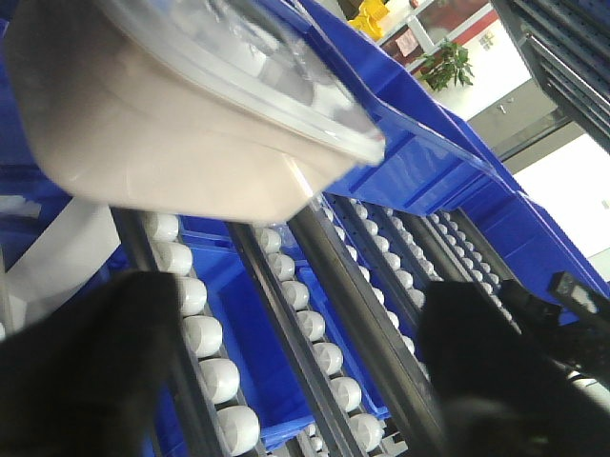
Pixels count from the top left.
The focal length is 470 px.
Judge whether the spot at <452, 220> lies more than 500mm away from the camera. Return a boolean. true
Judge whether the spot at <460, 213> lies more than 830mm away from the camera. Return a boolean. true
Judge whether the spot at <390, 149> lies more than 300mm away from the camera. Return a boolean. true
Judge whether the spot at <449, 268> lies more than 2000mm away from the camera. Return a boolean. false
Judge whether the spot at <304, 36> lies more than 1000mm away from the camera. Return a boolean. false
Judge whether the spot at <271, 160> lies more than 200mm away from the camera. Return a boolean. true
